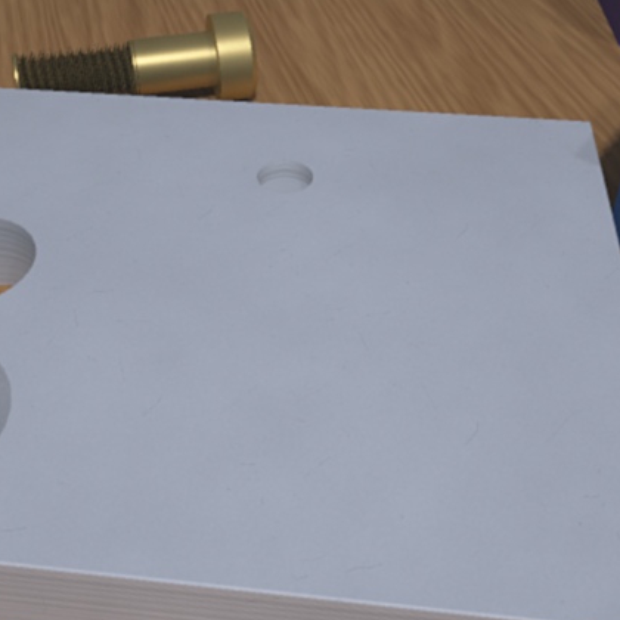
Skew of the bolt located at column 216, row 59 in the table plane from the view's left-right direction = 14°
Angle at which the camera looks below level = 44°
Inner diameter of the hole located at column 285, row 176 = 0.016 m
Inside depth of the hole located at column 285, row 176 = 0.006 m
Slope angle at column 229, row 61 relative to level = 67°
